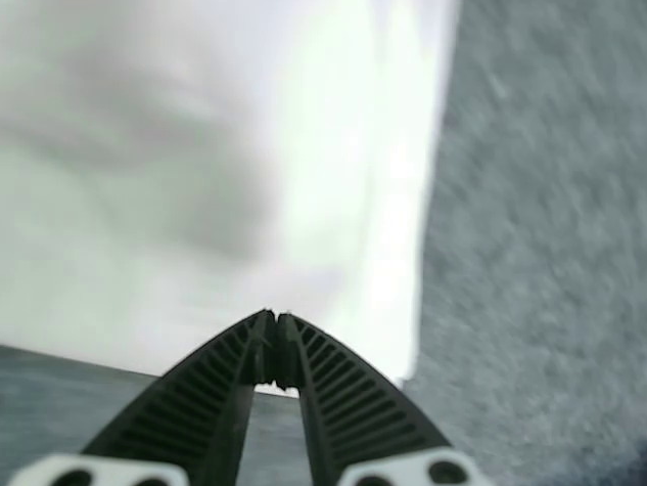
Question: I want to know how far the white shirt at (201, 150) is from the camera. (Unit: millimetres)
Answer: 152 millimetres

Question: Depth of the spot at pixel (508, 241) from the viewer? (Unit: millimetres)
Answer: 152 millimetres

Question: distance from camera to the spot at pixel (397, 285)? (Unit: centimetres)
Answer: 16 centimetres

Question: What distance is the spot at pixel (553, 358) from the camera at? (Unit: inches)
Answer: 6 inches

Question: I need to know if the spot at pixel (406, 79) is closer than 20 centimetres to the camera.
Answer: Yes

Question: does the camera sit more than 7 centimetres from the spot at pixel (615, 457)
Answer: Yes

